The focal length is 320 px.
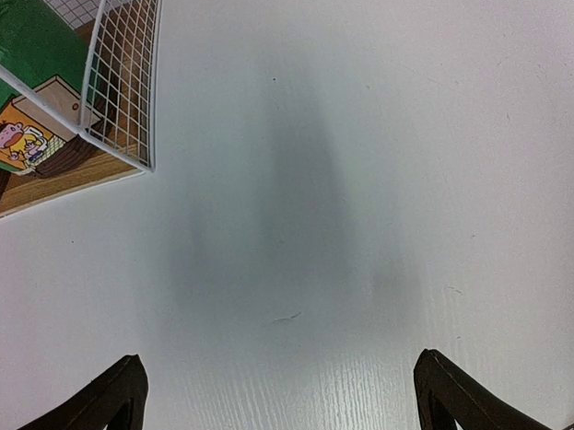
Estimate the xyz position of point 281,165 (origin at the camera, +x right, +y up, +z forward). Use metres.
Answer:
(-0.004, 0.032, 0.203)

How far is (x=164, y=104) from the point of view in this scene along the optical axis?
0.732ft

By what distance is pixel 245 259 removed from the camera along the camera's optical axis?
19.6 cm

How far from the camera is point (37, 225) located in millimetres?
223

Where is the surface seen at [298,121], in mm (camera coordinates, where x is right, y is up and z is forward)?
(8, 63, 207)

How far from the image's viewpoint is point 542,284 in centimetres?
16.8

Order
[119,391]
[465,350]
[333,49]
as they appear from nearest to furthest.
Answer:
[119,391] → [465,350] → [333,49]

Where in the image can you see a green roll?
(20, 40)

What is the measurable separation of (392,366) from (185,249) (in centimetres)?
15.4

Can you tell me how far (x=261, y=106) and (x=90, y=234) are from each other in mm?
162

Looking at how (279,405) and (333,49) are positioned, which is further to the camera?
(333,49)

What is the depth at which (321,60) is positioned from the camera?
0.213 meters

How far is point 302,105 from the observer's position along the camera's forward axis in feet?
0.683

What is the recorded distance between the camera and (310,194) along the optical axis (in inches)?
7.77

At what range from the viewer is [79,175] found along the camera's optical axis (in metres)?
0.211

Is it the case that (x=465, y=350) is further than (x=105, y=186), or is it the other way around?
(x=105, y=186)

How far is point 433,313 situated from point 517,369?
0.084 m

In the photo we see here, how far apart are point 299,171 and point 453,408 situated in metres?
0.160
